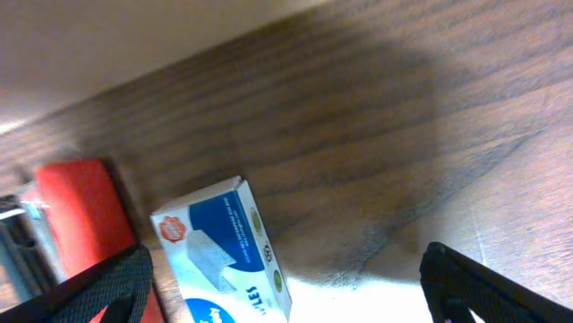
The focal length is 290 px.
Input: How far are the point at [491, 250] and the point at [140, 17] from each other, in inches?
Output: About 5.7 in.
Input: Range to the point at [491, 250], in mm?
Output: About 99 mm.
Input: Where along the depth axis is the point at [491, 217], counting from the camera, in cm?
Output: About 9.7 cm.
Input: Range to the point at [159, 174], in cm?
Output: About 10.9 cm.
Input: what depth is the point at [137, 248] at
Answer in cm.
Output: About 8.8 cm.
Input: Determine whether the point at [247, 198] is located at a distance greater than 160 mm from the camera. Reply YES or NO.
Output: NO.
